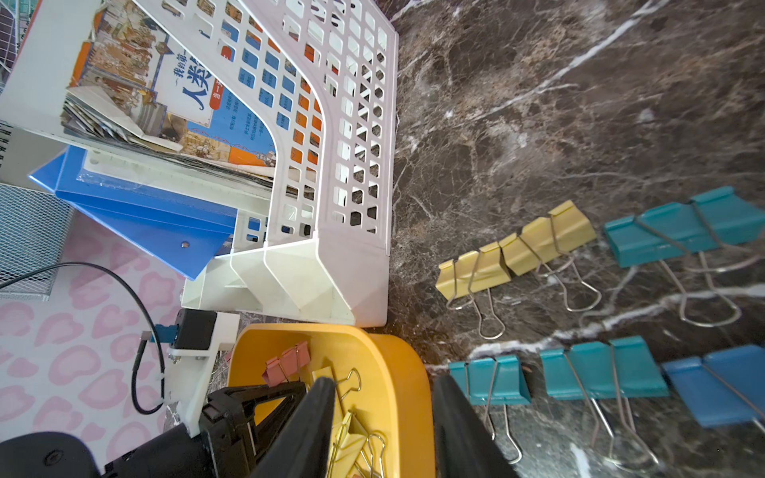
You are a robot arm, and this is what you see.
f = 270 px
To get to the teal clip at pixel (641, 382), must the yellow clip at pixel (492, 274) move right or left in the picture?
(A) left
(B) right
B
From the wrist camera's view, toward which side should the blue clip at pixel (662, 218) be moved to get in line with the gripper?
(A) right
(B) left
B
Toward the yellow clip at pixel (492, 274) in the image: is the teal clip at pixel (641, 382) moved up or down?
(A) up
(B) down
A
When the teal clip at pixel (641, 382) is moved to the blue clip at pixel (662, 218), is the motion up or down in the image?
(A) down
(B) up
B
